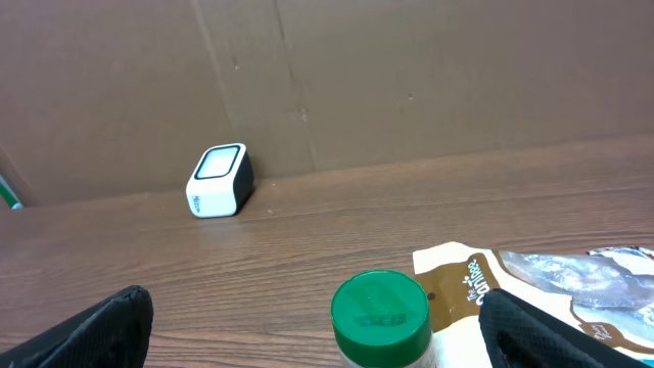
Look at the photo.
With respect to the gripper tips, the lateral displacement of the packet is 0.205 m to the right.
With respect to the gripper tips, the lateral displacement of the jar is 0.037 m to the right.
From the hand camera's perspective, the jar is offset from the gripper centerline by 0.095 m down.
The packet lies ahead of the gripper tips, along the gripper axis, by 0.126 m.
